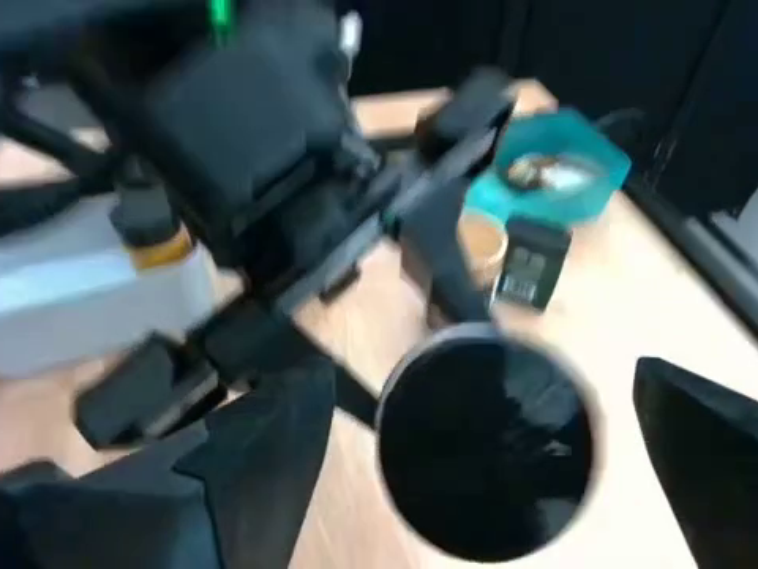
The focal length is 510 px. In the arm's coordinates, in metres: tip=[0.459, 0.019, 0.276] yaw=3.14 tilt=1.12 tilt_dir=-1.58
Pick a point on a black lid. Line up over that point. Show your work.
Black lid: pixel (490, 443)
Spot straight below the gripper: (486, 373)
Offset right in the picture ≈ 0.000 m
Offset up in the picture ≈ -0.016 m
Picture right, in the arm's axes = (cos(yaw), sin(yaw)) = (cos(3.14), sin(3.14)) = (-1.000, 0.002)
Picture up, in the arm's axes = (-sin(yaw), cos(yaw)) = (-0.002, -1.000)
Move = offset right × picture right + offset up × picture up = 0.000 × (-1.000, 0.002) + (-0.016) × (-0.002, -1.000) = (0.000, 0.016) m
New position = tip + move = (0.459, 0.019) + (0.000, 0.016) = (0.459, 0.035) m
Distance to move = √(0.000² + 0.016²) = 0.016 m
Lined up already (within 0.02 m)? 0.016 < 0.02, so yes
